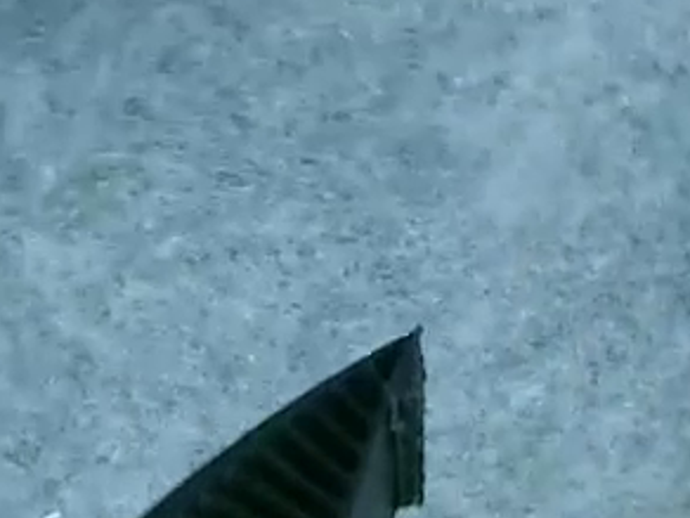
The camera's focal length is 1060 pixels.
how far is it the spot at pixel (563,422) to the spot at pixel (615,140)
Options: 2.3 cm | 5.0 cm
5.0 cm
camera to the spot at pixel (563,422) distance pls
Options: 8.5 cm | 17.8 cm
17.8 cm
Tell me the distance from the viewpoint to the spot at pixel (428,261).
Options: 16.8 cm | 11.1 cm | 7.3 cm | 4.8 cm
16.8 cm
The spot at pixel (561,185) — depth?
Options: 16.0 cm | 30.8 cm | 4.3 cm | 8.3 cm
16.0 cm
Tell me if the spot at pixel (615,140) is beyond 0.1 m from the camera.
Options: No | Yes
Yes
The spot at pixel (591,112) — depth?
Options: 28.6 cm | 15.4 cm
15.4 cm
